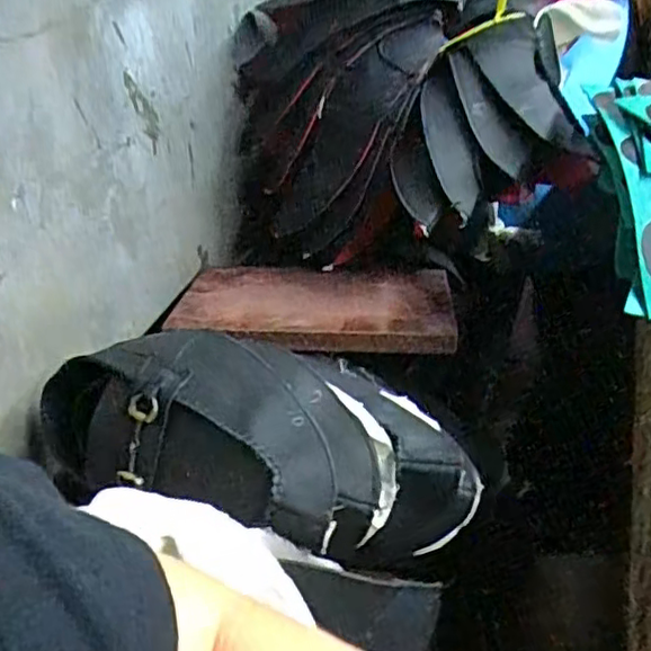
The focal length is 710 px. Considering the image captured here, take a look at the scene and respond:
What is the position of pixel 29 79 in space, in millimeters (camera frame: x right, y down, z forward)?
(-231, -192, 549)

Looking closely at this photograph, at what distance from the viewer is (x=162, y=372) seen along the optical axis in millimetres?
524

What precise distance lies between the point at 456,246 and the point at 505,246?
64 mm

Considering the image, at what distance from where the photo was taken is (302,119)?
2.486 feet

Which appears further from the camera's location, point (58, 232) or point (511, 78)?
point (511, 78)

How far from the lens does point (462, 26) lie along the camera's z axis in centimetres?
75.1

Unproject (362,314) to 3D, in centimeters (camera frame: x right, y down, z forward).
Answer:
(3.5, -1.0, 69.2)

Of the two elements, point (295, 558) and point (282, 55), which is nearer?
point (295, 558)

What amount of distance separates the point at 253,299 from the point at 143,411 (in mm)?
250

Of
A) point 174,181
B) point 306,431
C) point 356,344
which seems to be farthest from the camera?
point 174,181

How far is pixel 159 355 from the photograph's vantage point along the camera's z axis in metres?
0.539

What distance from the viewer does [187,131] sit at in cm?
77.7

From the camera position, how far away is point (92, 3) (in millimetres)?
622

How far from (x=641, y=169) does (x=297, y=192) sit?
1.289 feet

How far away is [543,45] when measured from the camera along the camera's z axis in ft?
2.409

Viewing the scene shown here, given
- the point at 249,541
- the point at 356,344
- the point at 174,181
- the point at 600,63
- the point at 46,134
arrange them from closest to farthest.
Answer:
the point at 249,541
the point at 46,134
the point at 356,344
the point at 174,181
the point at 600,63

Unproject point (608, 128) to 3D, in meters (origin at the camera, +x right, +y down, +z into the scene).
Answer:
(0.232, -0.161, 0.585)

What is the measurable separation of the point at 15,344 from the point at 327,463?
0.288 m

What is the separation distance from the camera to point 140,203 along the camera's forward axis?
72.3 cm

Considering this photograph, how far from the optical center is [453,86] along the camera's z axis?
27.56 inches

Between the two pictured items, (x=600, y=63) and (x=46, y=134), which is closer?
(x=46, y=134)

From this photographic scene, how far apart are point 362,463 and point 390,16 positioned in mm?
461

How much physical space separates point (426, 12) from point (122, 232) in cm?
38.5
